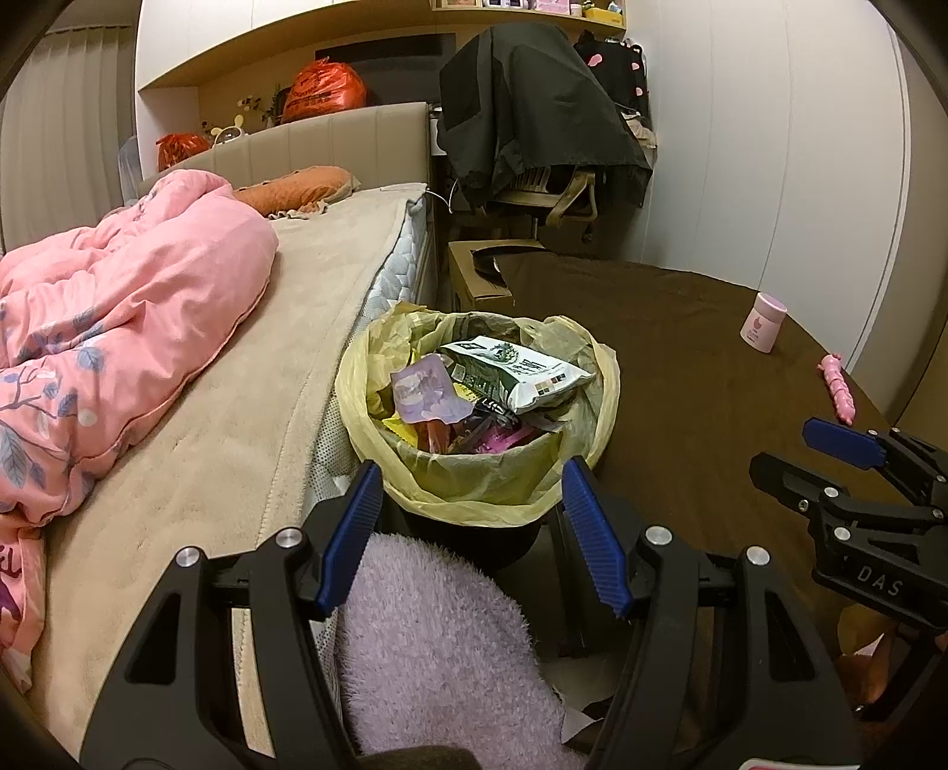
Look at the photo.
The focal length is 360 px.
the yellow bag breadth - 0.204 meters
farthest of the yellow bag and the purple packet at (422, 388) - the purple packet
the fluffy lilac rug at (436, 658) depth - 0.179 meters
